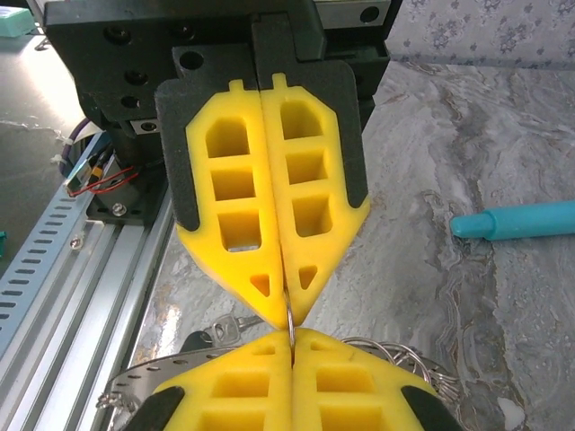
Q1. fingertips to the left of the black-headed key at (192,342)?
1) Yes
2) No
A1. 2) No

Q2. From the black-headed key at (192,342), in which camera directions and by how much does the silvery key at (225,329) lie? Left/right, up/down, forward/back please.
1) right 2.4 centimeters, up 0.7 centimeters, forward 1.2 centimeters
2) left 2.4 centimeters, up 0.7 centimeters, forward 1.2 centimeters
A2. 1) right 2.4 centimeters, up 0.7 centimeters, forward 1.2 centimeters

